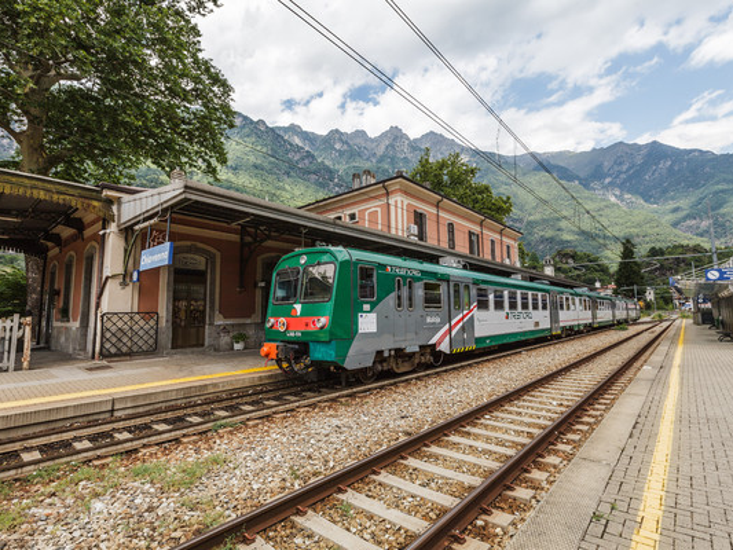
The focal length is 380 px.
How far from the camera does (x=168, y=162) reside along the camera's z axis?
56.5ft

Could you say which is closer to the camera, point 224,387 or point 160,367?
point 224,387

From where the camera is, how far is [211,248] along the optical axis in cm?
1341

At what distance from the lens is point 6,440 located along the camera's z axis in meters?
5.37

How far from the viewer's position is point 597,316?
86.1ft

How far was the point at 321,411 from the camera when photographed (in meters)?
6.49

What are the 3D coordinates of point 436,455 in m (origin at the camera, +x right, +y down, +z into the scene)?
(0.85, 2.18, 4.50)

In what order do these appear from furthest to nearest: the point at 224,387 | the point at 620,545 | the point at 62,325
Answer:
the point at 62,325 > the point at 224,387 > the point at 620,545

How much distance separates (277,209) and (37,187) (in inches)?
214

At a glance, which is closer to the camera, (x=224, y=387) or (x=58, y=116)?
(x=224, y=387)

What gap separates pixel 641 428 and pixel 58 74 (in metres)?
19.8

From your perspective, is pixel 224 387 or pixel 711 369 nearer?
pixel 224 387

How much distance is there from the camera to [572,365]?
10.2 metres

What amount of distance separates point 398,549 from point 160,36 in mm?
17710

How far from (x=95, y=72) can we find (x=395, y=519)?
1739 centimetres

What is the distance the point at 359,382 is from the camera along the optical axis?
8751mm

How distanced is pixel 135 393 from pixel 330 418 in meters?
3.55

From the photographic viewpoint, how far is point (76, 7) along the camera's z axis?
38.3 ft

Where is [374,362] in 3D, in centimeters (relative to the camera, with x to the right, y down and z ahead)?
(21, 202, 869)

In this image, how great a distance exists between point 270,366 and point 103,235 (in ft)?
22.7

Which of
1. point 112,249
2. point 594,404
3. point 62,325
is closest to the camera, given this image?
point 594,404

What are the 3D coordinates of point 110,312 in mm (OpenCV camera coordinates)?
(-7320, 1089, 11151)

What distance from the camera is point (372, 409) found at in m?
6.59
